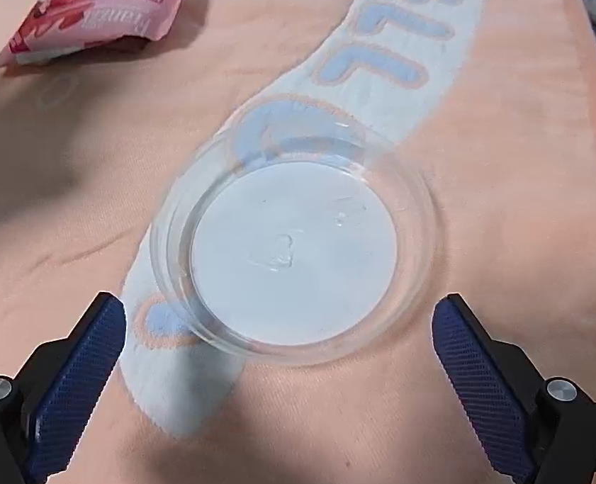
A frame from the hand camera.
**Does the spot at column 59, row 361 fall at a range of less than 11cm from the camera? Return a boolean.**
True

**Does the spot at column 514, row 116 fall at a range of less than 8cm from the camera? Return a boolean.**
False

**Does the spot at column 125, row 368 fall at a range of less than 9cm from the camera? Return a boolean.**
False

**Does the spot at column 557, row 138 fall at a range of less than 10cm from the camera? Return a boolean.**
False

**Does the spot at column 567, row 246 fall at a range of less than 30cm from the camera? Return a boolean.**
True

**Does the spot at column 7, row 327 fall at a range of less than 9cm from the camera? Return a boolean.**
False

